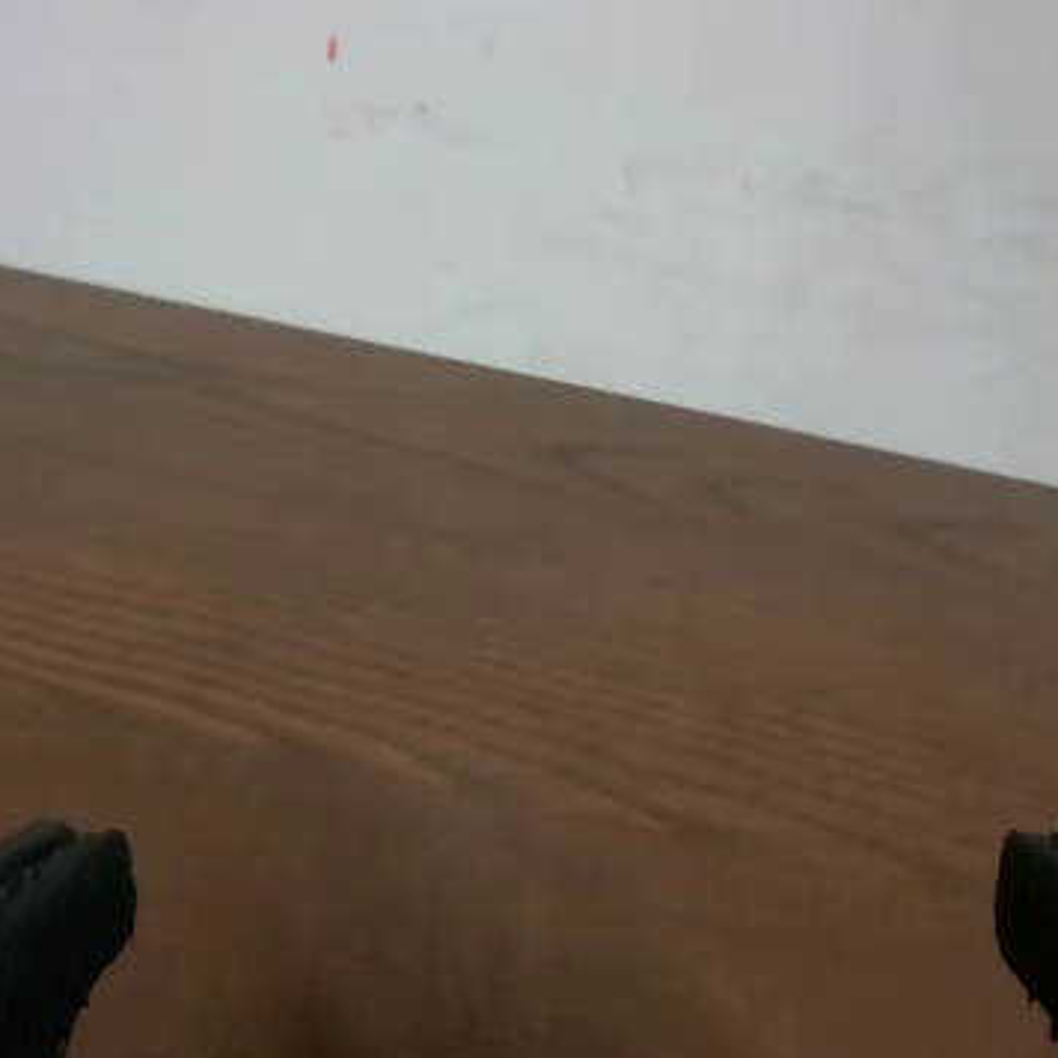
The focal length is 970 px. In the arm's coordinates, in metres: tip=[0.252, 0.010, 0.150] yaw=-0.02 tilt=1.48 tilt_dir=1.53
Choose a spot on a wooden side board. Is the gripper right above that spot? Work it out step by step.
Wooden side board: at (569, 693)
Where the gripper would land: below the picture
Error right in the picture ≈ 0.033 m
Error up in the picture ≈ 0.233 m
Picture right, in the arm's axes = (cos(yaw), sin(yaw)) = (cos(-0.02), sin(-0.02)) = (1.000, -0.020)
Picture up, in the arm's axes = (-sin(yaw), cos(yaw)) = (0.020, 1.000)
Move = error right × picture right + error up × picture up = 0.033 × (1.000, -0.020) + 0.233 × (0.020, 1.000) = (0.038, 0.232) m
New position = tip + move = (0.252, 0.010) + (0.038, 0.232) = (0.290, 0.242) m
Distance to move = √(0.038² + 0.232²) = 0.235 m
Lined up (within 0.02 m)? 0.235 ≥ 0.02, so no
